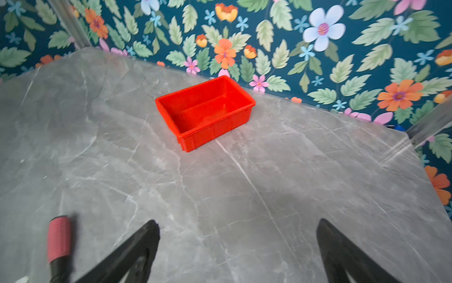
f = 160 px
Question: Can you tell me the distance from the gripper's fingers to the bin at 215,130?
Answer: 27.1 centimetres

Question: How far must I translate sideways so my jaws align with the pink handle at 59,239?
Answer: left 24.5 centimetres

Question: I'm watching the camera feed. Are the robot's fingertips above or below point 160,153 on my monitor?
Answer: below

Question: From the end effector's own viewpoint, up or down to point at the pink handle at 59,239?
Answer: down

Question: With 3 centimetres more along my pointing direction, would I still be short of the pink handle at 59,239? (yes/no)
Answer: yes

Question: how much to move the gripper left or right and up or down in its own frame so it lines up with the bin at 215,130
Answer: left 3.2 centimetres, down 5.3 centimetres

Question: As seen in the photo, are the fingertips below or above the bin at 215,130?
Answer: below

